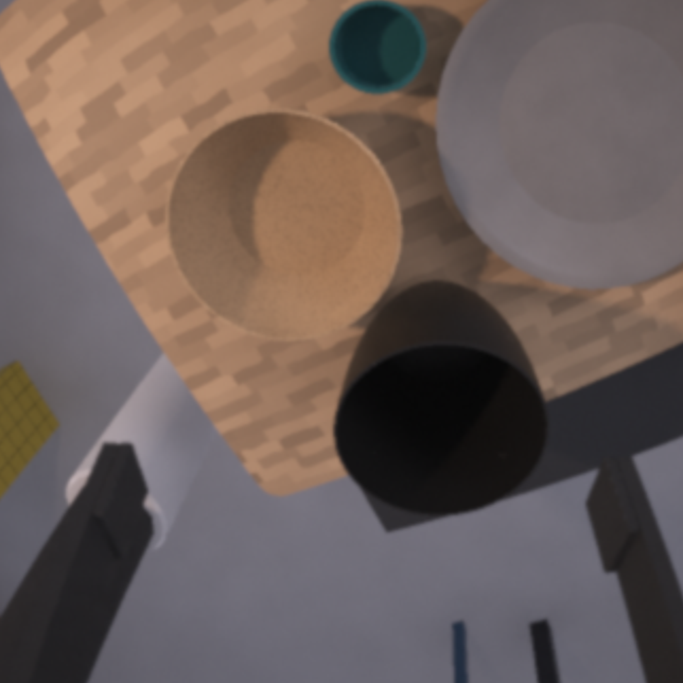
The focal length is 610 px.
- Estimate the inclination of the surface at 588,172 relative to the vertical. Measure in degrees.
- 90 deg.
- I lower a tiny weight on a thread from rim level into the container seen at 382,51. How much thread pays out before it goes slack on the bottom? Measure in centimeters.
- 2 centimetres.
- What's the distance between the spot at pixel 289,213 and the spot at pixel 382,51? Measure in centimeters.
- 10 centimetres.
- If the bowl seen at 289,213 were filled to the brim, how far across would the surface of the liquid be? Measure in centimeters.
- 12 centimetres.
